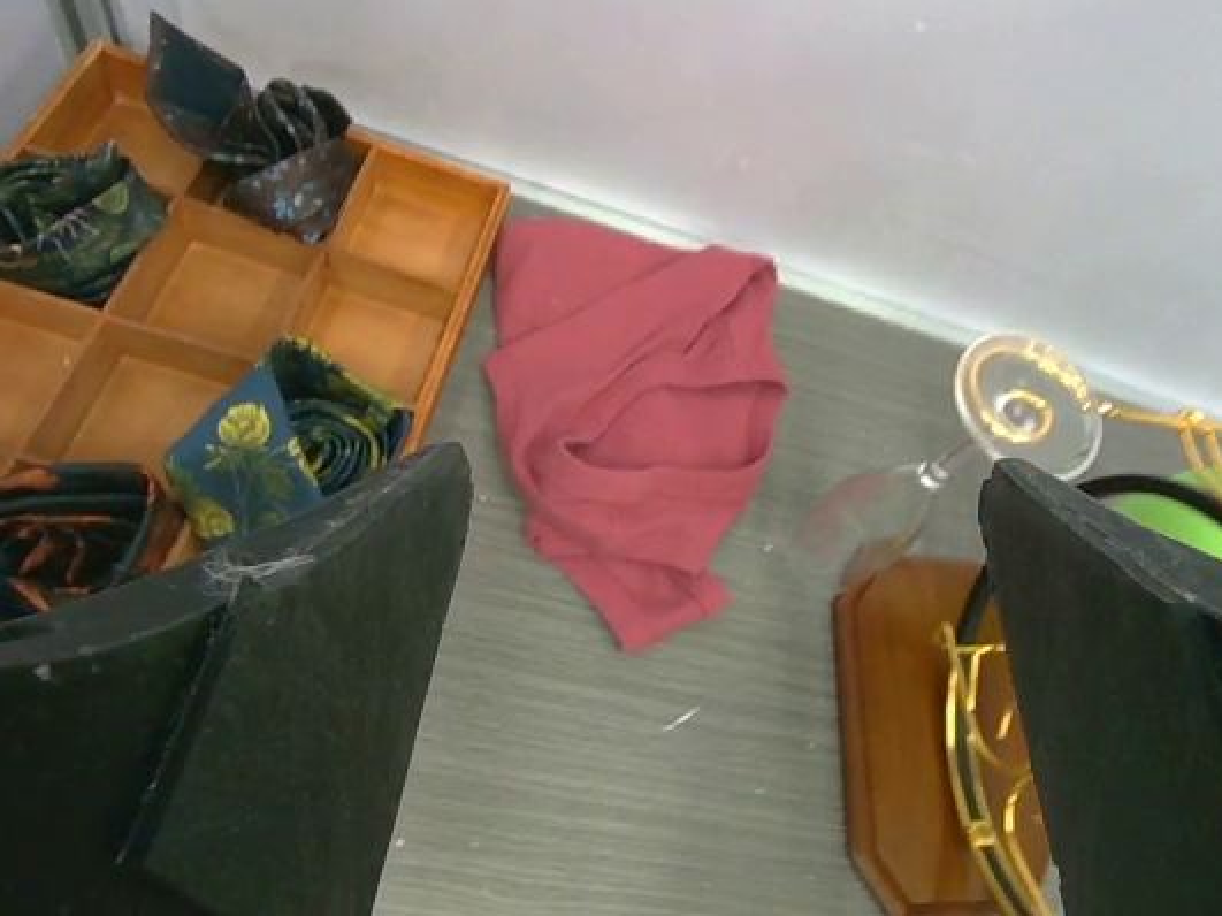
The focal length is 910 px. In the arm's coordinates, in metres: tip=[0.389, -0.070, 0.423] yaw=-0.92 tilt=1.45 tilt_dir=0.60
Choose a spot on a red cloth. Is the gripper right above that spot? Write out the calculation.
Red cloth: pixel (636, 376)
Going straight down, the gripper lands at: (453, 780)
Gap right in the image ≈ 0.071 m
Gap up in the image ≈ 0.239 m
Image right, in the arm's axes = (cos(yaw), sin(yaw)) = (cos(-0.92), sin(-0.92)) = (0.606, -0.796)
Image up, in the arm's axes = (-sin(yaw), cos(yaw)) = (0.796, 0.606)
Move = gap right × image right + gap up × image up = 0.071 × (0.606, -0.796) + 0.239 × (0.796, 0.606) = (0.233, 0.088) m
New position = tip + move = (0.389, -0.070) + (0.233, 0.088) = (0.622, 0.018) m
Distance to move = √(0.233² + 0.088²) = 0.249 m
Lined up (within 0.02 m)? 0.249 ≥ 0.02, so no
